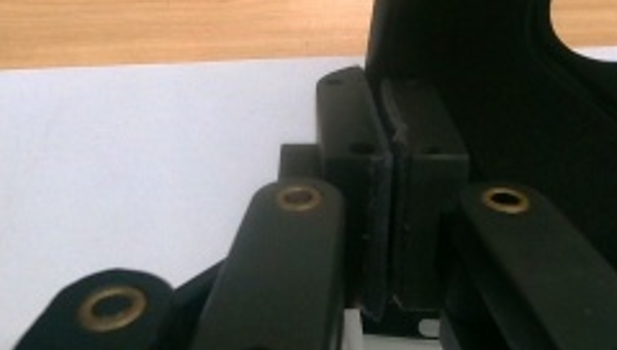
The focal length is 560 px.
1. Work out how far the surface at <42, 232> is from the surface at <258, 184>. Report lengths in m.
It's about 0.078 m.
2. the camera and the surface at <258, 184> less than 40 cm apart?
Yep
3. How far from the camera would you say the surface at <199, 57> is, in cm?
Somewhere near 26.5 cm.
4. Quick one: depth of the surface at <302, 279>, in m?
The depth is 0.065 m.
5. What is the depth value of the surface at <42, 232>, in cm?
The camera is 20.1 cm from the surface at <42, 232>.
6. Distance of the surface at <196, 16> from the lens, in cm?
27.4 cm or so.
